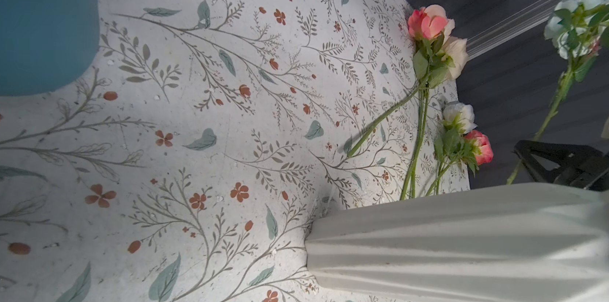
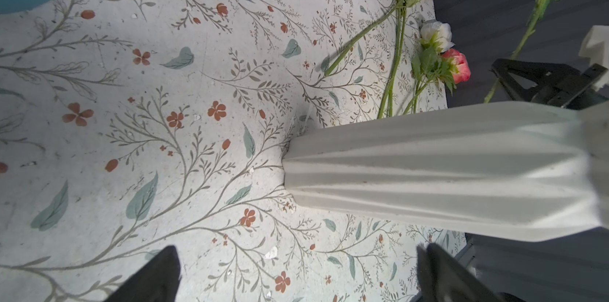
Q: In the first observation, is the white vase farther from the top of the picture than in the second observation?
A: yes
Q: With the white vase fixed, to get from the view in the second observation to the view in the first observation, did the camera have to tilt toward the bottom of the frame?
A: no
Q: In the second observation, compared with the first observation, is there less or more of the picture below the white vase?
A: more
